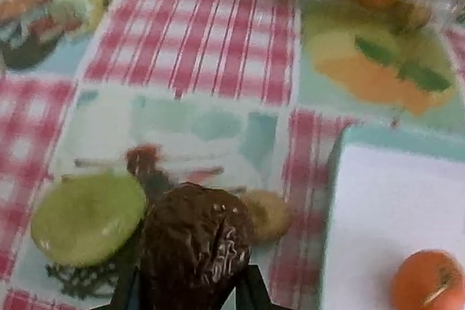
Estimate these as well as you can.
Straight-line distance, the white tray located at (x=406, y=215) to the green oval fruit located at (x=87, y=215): 15.1cm.
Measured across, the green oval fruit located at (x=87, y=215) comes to 5.0cm.
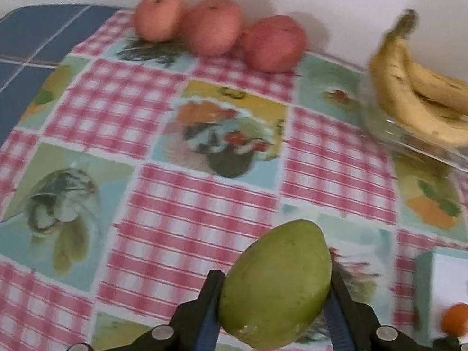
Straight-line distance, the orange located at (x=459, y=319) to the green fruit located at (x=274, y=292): 22.6cm.
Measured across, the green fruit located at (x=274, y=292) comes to 3.5cm.
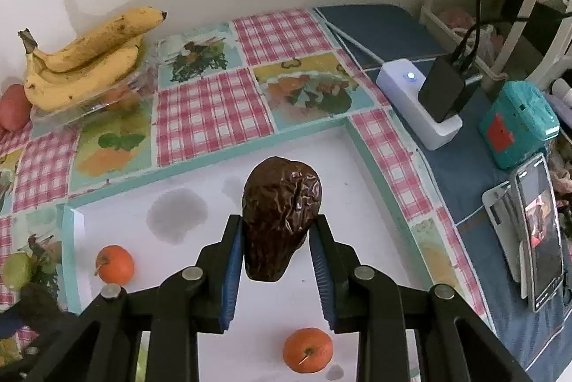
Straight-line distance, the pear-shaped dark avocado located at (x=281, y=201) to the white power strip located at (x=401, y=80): 25.0cm.
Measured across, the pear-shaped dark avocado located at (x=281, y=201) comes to 2.7cm.
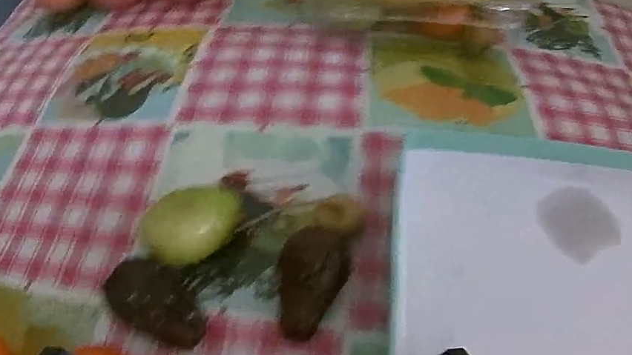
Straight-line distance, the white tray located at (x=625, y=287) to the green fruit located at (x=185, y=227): 24.4cm.
